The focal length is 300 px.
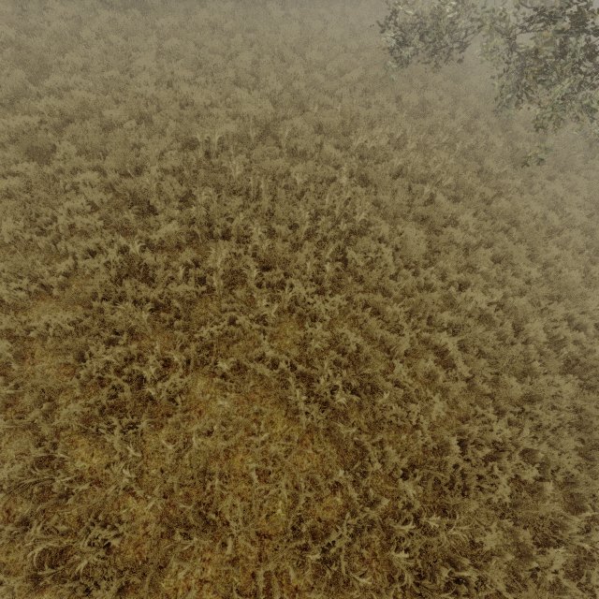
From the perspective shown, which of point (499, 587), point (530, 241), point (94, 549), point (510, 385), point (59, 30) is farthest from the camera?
point (59, 30)

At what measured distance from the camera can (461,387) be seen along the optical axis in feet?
18.0

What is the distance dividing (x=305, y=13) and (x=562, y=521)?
20054 mm

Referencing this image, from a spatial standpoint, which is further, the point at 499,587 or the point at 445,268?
the point at 445,268

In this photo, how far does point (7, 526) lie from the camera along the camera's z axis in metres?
3.72

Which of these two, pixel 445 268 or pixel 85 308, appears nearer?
pixel 85 308

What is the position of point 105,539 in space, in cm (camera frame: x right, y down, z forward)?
(-257, 317, 396)

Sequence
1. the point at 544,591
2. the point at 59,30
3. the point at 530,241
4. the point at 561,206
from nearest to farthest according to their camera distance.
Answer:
1. the point at 544,591
2. the point at 530,241
3. the point at 561,206
4. the point at 59,30

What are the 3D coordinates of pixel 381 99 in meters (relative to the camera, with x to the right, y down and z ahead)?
(2.96, -7.23, 10.84)

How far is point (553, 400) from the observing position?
5629mm

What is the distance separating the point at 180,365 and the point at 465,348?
19.0 ft

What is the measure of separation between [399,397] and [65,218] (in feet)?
25.2

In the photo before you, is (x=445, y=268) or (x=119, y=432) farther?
(x=445, y=268)

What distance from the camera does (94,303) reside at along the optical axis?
552 centimetres

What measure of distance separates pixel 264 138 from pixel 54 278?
6560mm

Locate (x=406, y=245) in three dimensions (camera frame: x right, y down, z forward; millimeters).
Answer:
(2804, -1408, 7836)

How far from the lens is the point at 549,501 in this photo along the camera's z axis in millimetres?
4832

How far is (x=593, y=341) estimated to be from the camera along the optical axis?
261 inches

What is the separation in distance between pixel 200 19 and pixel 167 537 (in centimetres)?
1665

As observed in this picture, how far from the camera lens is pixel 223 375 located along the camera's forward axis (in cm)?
542

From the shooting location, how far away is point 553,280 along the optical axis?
7555 millimetres

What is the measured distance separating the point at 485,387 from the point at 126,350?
259 inches

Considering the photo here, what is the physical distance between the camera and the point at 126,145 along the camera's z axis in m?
7.89
